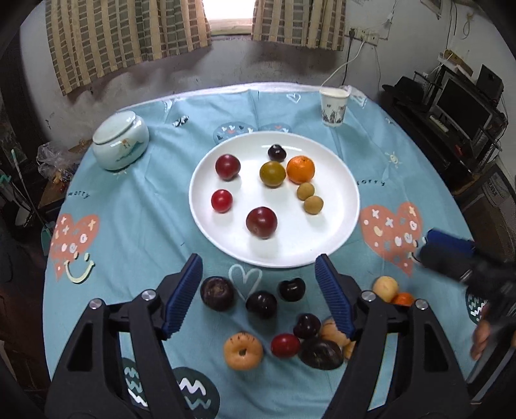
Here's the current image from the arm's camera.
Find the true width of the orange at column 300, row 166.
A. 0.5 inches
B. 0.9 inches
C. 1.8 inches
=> C. 1.8 inches
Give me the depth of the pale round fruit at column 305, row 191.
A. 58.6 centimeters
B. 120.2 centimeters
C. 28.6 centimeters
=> C. 28.6 centimeters
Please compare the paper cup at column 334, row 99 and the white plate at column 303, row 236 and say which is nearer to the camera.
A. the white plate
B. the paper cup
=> A. the white plate
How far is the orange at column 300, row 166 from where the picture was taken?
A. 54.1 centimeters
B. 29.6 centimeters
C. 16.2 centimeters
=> B. 29.6 centimeters
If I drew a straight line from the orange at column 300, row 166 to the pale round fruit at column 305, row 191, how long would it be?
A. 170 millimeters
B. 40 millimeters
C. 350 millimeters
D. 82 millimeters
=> B. 40 millimeters
